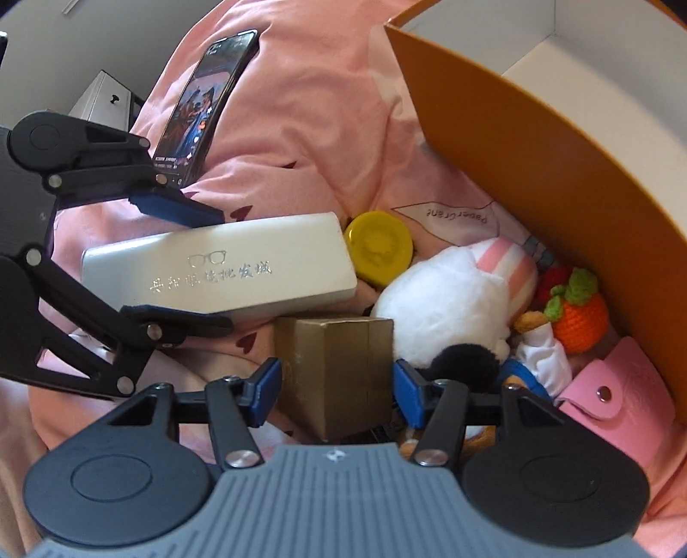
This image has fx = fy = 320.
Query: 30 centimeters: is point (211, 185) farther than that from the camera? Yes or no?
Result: No.
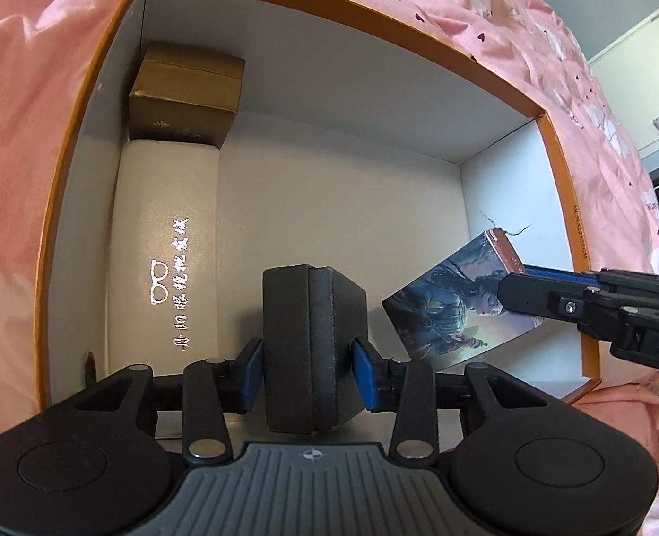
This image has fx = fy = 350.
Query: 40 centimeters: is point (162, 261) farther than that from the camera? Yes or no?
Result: No.
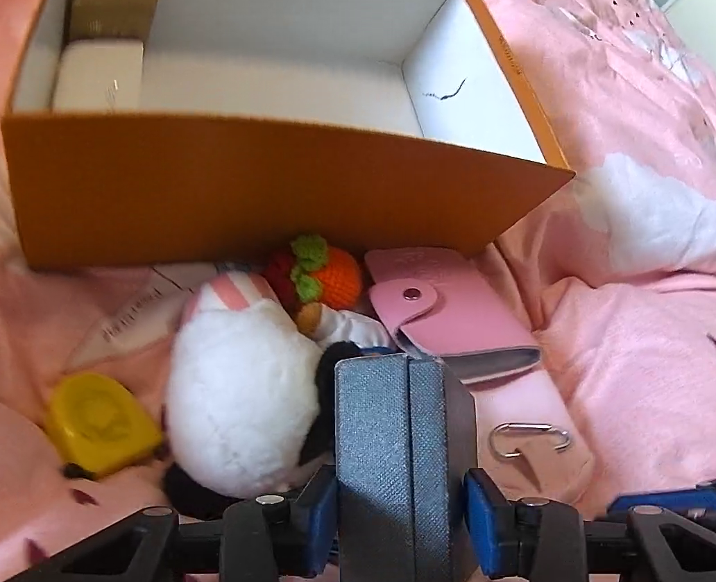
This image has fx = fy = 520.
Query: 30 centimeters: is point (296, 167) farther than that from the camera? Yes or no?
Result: No.
